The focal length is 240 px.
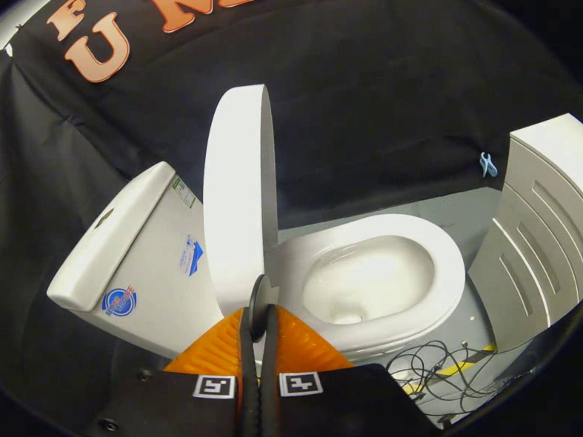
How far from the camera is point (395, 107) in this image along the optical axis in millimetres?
812

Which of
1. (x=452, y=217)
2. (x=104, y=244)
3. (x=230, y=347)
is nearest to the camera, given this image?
(x=230, y=347)

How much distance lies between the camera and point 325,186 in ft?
3.705

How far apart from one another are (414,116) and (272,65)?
2.002 feet

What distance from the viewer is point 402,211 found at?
3.631ft

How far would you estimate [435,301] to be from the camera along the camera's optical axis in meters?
0.352

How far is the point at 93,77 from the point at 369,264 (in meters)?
1.309

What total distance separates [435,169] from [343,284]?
2.848 ft

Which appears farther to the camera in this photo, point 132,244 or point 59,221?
point 59,221

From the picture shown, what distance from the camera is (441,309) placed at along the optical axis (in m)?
0.335

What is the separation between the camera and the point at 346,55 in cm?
66.7

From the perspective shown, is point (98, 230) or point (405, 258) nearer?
point (98, 230)

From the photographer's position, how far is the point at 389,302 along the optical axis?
1.763 ft

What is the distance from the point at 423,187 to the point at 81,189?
5.251ft

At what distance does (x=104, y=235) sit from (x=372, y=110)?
0.965 m

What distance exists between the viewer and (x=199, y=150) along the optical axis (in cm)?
97.8

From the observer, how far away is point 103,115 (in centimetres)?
76.7

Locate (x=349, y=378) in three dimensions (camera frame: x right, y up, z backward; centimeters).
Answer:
(2.3, -6.5, -6.6)

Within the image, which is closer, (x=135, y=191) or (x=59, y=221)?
(x=135, y=191)

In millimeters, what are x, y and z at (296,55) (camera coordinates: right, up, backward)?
(44, 651, -671)

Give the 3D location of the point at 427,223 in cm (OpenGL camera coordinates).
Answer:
(30.4, -1.4, -47.9)

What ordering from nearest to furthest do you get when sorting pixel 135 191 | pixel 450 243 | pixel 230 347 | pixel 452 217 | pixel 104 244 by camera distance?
1. pixel 230 347
2. pixel 104 244
3. pixel 135 191
4. pixel 450 243
5. pixel 452 217

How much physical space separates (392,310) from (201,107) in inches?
39.54
